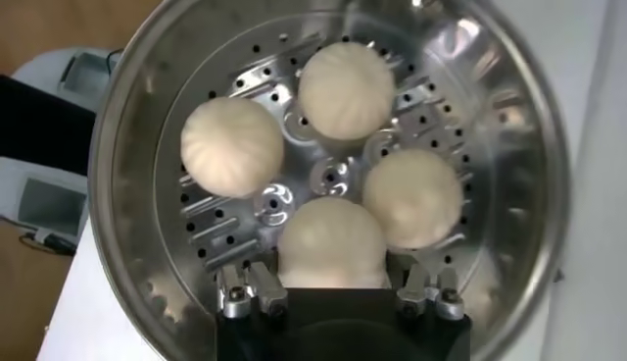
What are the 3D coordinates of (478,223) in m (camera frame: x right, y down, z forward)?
(0.135, 0.034, 0.267)

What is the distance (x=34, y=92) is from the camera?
0.680 meters

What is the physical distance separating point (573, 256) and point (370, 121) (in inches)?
14.47

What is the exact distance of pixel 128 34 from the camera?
1103 mm

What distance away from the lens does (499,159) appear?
25.4cm

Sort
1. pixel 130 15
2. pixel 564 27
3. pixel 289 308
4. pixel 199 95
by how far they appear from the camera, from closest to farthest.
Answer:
1. pixel 289 308
2. pixel 199 95
3. pixel 564 27
4. pixel 130 15

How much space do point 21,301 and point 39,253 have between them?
0.529 feet

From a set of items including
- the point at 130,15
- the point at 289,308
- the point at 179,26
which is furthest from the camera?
the point at 130,15

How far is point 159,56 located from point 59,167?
0.781 m

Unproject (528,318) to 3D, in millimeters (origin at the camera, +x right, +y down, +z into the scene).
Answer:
(127, 82, 190)

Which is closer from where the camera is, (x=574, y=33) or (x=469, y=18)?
(x=469, y=18)

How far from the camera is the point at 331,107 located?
0.234m

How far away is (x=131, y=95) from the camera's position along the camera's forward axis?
208 mm

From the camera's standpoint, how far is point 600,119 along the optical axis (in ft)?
1.426

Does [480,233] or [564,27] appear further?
[564,27]

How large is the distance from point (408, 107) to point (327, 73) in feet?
0.269

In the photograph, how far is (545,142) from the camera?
0.665 feet

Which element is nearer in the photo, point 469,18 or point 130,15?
point 469,18

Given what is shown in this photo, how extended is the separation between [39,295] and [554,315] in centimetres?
140.0

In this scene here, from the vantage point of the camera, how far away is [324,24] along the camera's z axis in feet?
0.912

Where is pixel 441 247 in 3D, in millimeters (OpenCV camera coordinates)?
(103, 55, 266)

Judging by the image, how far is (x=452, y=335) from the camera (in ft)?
0.445

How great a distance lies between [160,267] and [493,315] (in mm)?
225
